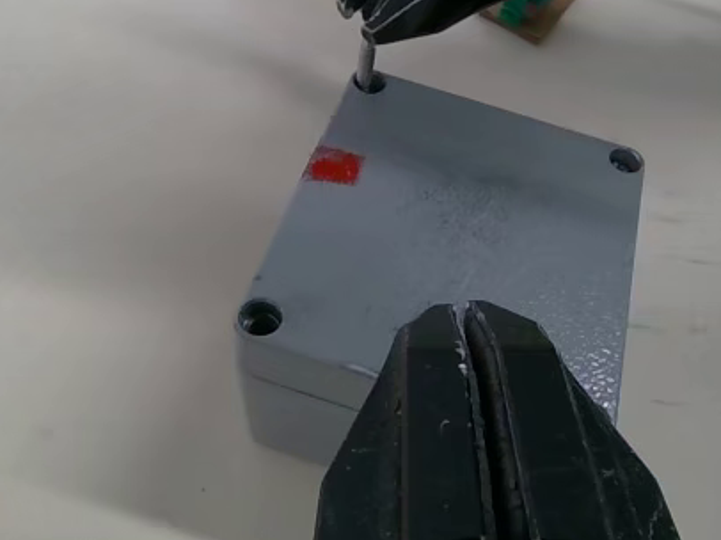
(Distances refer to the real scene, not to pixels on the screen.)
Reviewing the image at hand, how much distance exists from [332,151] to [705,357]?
115 millimetres

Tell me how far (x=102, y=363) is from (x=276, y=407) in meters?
0.05

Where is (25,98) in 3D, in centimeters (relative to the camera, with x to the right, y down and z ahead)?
(-9.9, -5.1, 20.9)

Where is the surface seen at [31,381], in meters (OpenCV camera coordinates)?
(-0.075, 0.025, 0.160)

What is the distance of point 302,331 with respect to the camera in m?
0.12

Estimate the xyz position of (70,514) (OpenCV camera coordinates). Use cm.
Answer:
(-6.0, 5.0, 14.5)

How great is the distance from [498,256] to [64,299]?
0.349 feet

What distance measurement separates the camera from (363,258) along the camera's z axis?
0.13 metres

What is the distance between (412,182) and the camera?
14.1 cm

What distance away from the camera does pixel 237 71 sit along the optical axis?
0.22m

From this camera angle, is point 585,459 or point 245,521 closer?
point 585,459

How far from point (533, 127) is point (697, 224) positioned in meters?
0.09

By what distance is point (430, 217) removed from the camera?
13.7cm

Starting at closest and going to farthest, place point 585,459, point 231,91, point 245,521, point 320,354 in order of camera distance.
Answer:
point 585,459 → point 320,354 → point 245,521 → point 231,91

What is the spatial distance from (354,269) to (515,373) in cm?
6.2

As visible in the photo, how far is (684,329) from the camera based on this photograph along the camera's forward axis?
0.607 feet

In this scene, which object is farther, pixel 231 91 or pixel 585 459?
pixel 231 91

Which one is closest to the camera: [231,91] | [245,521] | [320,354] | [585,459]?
[585,459]

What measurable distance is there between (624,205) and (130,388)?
0.12 metres

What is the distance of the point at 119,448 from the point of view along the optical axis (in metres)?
0.15

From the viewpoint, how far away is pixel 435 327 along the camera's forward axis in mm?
85

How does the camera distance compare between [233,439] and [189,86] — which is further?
[189,86]

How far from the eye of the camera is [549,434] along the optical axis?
0.06 meters
